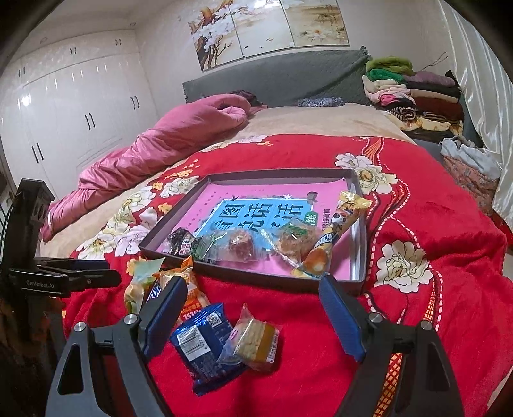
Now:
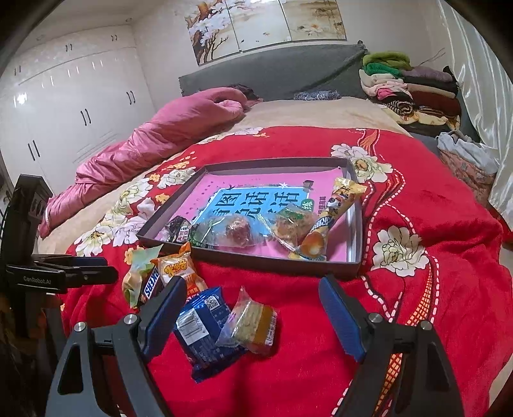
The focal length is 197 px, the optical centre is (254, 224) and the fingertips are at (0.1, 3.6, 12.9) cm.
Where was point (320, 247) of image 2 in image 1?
[324, 263]
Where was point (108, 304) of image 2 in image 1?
[110, 314]
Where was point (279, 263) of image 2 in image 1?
[282, 280]
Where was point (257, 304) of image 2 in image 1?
[259, 323]
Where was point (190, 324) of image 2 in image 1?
[192, 341]
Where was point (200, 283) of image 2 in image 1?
[202, 299]
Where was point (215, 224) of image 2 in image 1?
[217, 239]
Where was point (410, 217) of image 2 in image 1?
[415, 230]
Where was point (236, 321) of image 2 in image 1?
[238, 339]
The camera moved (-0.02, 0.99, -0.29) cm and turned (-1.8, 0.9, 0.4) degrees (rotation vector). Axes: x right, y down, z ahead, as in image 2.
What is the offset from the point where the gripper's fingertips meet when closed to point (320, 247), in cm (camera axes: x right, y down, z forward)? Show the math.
In image 1: (324, 263)
Lens distortion: small
Corrected for the turn = (324, 263) rotated by (1.8, -0.9, -0.4) degrees = (320, 256)
Parallax in y = 256 - 247 = 9 px, too small to triangulate
Depth by eye ≈ 18.4 cm
Right of the camera ≈ 6.4 cm
Down from the camera ≈ 2.2 cm
From the fingertips = (right, down, depth) - fingertips = (6.4, 2.2, 18.4) - (0.1, 3.6, 12.9) = (6.3, -1.4, 5.5) cm
Between the fingers? no
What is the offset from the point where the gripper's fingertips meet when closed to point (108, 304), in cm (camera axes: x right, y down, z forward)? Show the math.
In image 1: (110, 314)
Lens distortion: too large to triangulate
Depth by eye ≈ 20.4 cm
Right of the camera ≈ -20.6 cm
Down from the camera ≈ 11.3 cm
From the fingertips = (right, down, depth) - fingertips = (-20.6, 11.3, 20.4) - (0.1, 3.6, 12.9) = (-20.7, 7.7, 7.5) cm
Between the fingers? no
